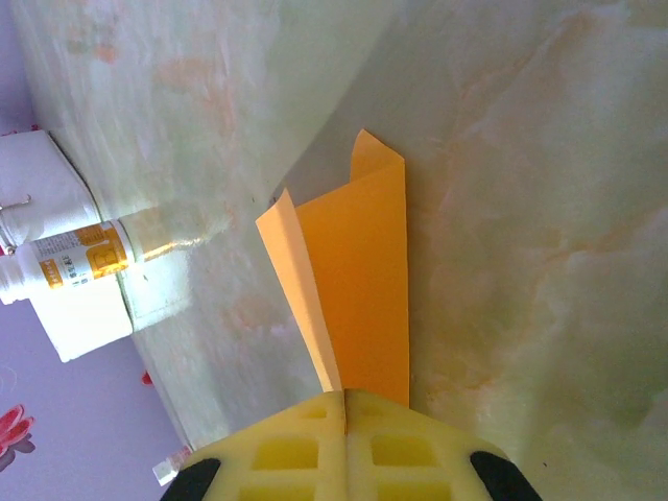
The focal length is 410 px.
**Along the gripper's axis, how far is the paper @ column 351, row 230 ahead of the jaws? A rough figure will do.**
The along-axis distance from the fingertips to the paper @ column 351, row 230 works out to 1in.

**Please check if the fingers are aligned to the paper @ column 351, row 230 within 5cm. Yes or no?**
yes

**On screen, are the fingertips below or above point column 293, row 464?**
The fingertips appear above point column 293, row 464 in the 2D image.

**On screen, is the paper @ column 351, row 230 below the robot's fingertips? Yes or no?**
No.

